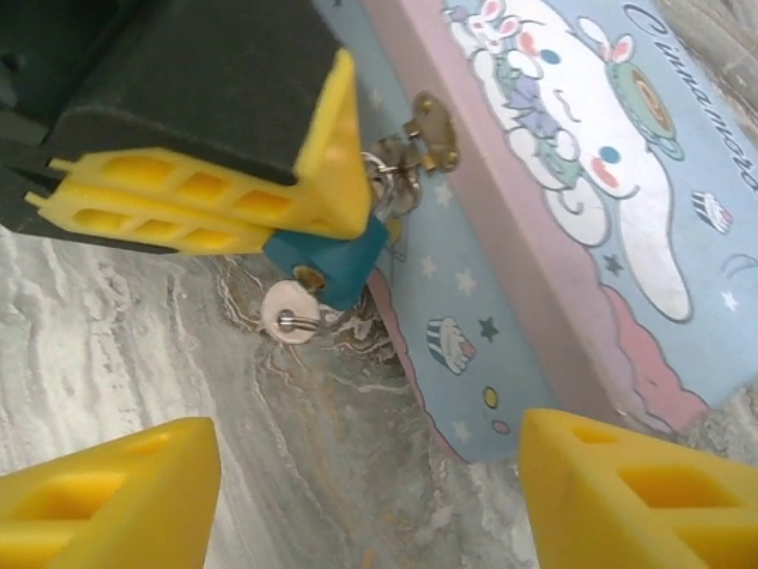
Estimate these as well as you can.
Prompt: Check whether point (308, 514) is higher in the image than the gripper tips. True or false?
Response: False.

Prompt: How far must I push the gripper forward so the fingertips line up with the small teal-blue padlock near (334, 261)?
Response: 1.6 in more.

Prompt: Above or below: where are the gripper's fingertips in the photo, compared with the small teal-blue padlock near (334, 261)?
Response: The gripper's fingertips appear below the small teal-blue padlock near (334, 261) in the photo.

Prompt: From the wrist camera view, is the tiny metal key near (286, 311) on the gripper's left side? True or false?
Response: true

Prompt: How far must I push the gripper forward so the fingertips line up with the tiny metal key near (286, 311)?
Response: That'd be 1.3 in.

